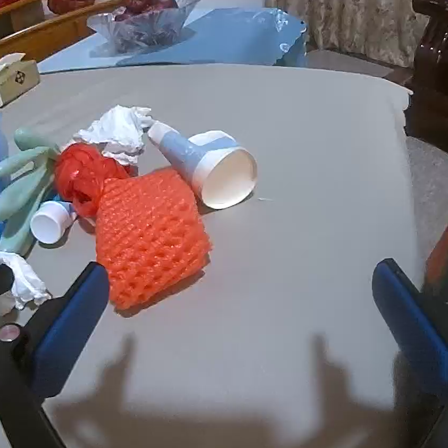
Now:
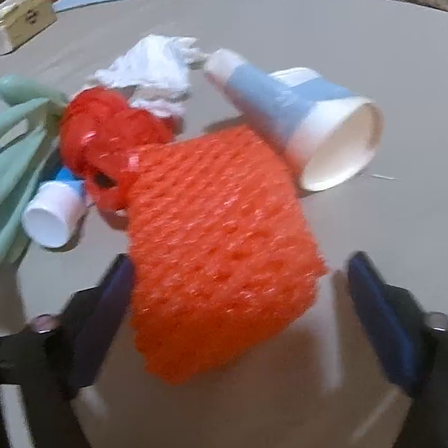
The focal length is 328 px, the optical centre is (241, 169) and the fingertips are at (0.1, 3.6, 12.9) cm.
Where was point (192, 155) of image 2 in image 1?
[138, 183]
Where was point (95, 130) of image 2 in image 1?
[80, 169]
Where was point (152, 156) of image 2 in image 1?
[115, 183]
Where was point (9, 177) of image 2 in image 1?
[21, 197]
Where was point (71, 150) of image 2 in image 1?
[64, 182]
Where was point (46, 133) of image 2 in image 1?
[46, 170]
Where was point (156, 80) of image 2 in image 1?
[120, 139]
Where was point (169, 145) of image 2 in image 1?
[126, 179]
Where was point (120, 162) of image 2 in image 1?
[94, 186]
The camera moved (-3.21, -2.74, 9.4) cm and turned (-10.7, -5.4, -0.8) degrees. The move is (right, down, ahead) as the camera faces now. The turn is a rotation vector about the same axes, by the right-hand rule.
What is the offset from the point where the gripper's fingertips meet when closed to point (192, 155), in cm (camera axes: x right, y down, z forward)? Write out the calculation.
Same point in image 1: (138, 183)
Lens distortion: small
With the camera's turn undone = (138, 183) rotated by (10.7, 5.4, 0.8) degrees = (171, 121)
Shift in y = 121 - 155 = -34 px
Pixels from centre = 121 - 169 = -48 px
Depth = (focal length * move down - pixels from centre * move ahead) / shift = (328 * (-2.74) - (-48) * 9.4) / (-34) = (-898.72 - (-451.2)) / (-34) = -447.52 / (-34) = 13.2 cm
Right of the camera = (x - centre x) * depth / focal length = (192 - 241) * 13.2 / 328 = -2.0 cm
Down from the camera = (y - centre y) * depth / focal length = (155 - 169) * 13.2 / 328 = -0.6 cm
Offset = (right, down, depth) - fingertips = (-2.0, -0.6, 13.2) - (0.1, 3.6, 12.9) = (-2.1, -4.2, 0.3) cm
Would the fingertips close on that exact spot? no
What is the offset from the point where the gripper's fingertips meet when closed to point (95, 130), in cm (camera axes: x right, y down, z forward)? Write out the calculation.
Same point in image 1: (80, 169)
Lens distortion: too large to triangulate
Depth by eye ≈ 15.7 cm
Right of the camera ≈ -7.5 cm
Down from the camera ≈ -2.0 cm
Offset = (right, down, depth) - fingertips = (-7.5, -2.0, 15.7) - (0.1, 3.6, 12.9) = (-7.6, -5.6, 2.8) cm
Would the fingertips close on that exact spot? no
